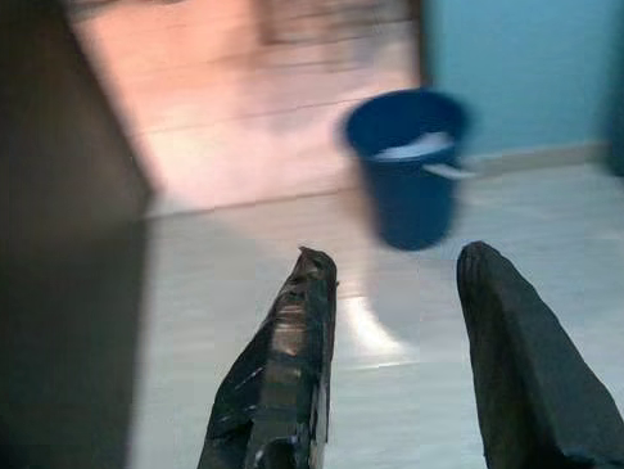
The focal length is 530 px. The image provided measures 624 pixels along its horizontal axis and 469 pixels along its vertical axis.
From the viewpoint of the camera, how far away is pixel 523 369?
0.224 feet

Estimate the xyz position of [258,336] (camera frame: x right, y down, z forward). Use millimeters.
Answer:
(-7, 14, 76)

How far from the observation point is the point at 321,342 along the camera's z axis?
0.252 ft

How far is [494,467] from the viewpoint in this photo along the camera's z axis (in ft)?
0.236

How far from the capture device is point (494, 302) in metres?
0.081

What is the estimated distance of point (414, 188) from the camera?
1.037m

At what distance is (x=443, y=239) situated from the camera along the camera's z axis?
119.8cm

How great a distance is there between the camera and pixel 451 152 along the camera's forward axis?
990 mm

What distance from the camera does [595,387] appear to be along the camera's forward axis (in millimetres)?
66

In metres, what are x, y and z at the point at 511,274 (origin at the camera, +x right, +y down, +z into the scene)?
(0.034, 0.007, 0.087)

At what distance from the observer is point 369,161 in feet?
3.344

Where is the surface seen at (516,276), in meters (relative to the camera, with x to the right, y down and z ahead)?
(0.035, 0.007, 0.087)
